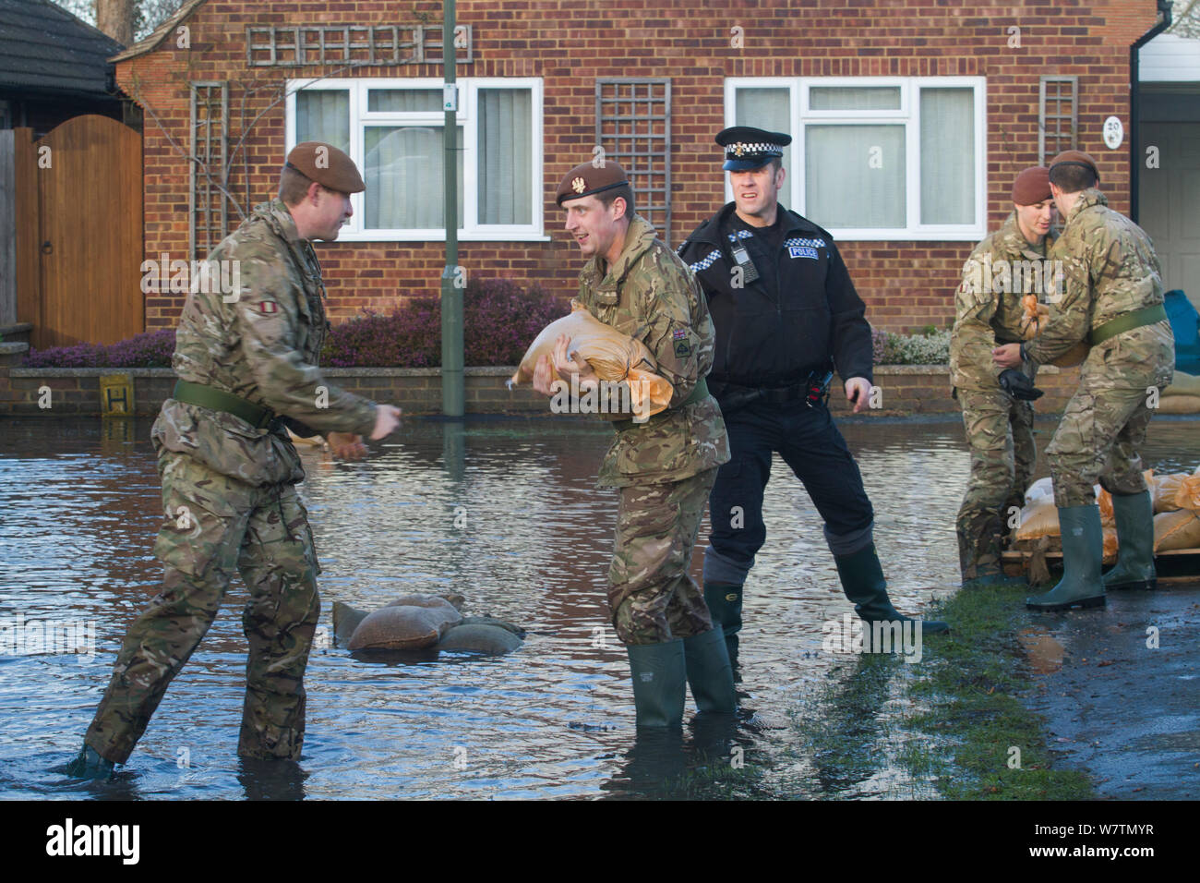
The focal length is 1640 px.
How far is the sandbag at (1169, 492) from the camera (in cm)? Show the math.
Opposite edges: (1170, 474), (1170, 511)
Real span: about 20.7 cm
Span in pixels = 511 - 474 = 37 px
Depth = focal length * real span / span in pixels = 1640 * 20.7 / 37 = 917.5 cm
